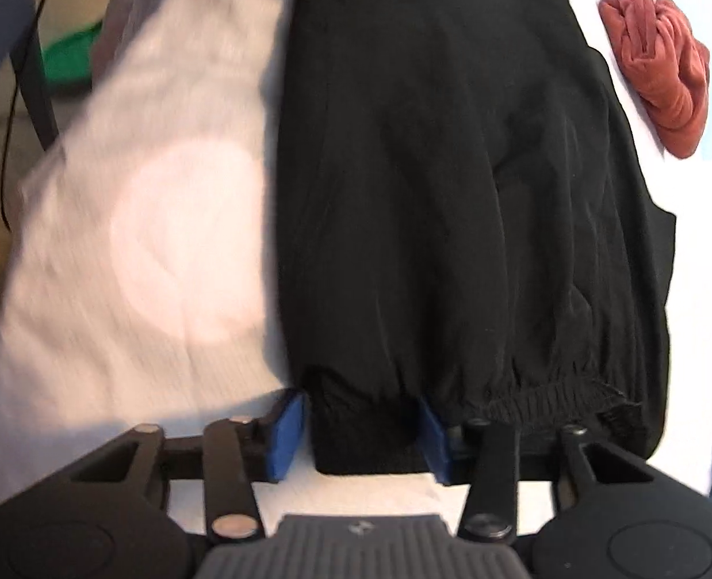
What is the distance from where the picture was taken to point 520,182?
0.228 m

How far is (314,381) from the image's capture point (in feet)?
0.466

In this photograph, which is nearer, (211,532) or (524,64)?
(211,532)

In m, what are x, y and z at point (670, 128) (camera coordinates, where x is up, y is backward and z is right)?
(0.271, -0.534, 0.518)

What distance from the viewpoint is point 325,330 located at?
14.2 cm

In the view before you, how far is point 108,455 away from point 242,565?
0.046 metres

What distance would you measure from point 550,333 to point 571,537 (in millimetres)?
186

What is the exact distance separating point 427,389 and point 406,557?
11.3 centimetres

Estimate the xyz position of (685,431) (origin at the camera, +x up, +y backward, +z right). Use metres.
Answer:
(-0.239, -0.544, 0.562)

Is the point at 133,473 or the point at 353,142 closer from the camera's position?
the point at 133,473

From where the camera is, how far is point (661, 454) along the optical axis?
1.379ft

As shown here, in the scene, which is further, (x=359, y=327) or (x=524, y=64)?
(x=524, y=64)

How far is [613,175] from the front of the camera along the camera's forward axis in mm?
332

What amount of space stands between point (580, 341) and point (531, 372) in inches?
1.82

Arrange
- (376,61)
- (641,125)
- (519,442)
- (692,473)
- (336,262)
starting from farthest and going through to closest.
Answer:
(692,473) > (641,125) > (376,61) > (336,262) > (519,442)

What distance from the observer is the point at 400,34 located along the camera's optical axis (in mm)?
178

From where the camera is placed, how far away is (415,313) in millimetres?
162

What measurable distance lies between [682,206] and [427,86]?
69.8 centimetres

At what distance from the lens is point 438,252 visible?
0.532 feet

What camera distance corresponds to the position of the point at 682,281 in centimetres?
52.7

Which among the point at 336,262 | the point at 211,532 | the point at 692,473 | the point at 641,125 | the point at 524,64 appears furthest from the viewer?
the point at 692,473

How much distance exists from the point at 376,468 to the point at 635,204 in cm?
35.6

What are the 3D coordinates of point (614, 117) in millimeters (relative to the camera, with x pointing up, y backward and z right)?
(171, -343, 253)
